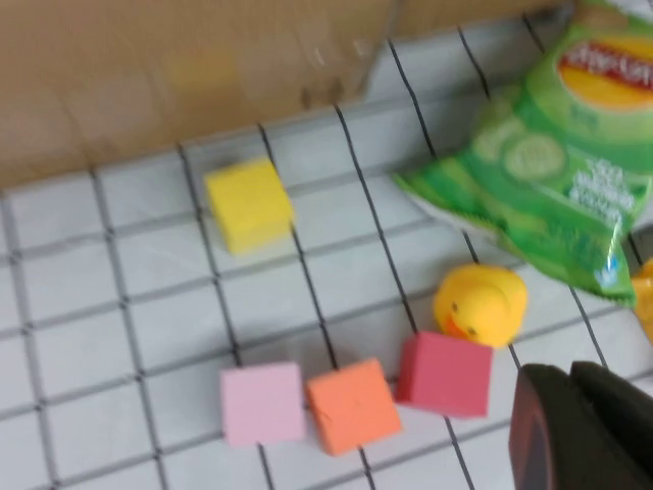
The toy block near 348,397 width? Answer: 0.040 metres
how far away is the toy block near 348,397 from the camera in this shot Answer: 0.302 metres
